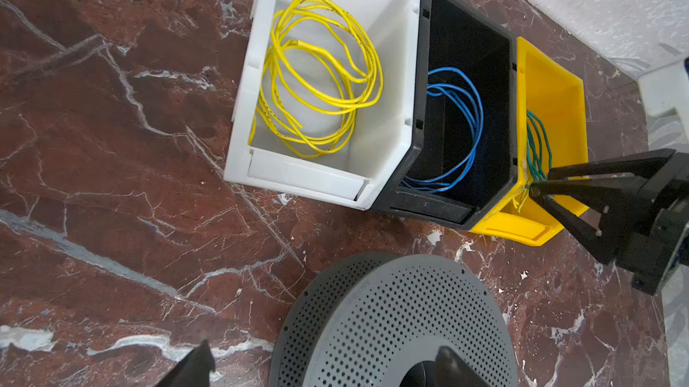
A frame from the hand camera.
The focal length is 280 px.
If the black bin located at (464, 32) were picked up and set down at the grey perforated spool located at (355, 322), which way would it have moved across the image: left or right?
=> Left
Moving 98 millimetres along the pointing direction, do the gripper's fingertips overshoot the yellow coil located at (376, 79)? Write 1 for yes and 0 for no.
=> 0
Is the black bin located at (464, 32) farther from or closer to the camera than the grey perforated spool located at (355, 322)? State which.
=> Farther
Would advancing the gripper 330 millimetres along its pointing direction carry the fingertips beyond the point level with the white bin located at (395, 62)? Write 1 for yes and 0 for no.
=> 1
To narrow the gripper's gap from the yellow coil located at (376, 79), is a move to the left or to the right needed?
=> Right
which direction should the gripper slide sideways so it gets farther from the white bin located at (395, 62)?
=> Left
